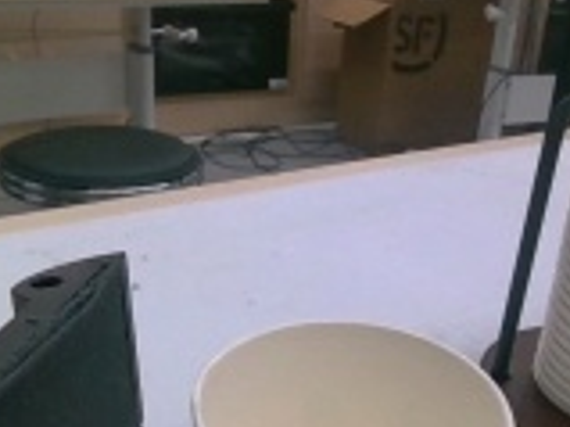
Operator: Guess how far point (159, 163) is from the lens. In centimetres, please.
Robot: I'd estimate 124.7 centimetres.
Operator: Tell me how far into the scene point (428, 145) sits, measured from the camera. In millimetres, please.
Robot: That's 2714 millimetres.
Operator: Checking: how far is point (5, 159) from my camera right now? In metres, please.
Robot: The camera is 1.232 metres from point (5, 159).
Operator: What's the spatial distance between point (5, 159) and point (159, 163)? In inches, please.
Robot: Close to 9.0 inches.
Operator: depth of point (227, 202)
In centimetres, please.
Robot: Depth: 50.6 centimetres.
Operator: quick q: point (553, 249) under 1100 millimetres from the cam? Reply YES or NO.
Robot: YES
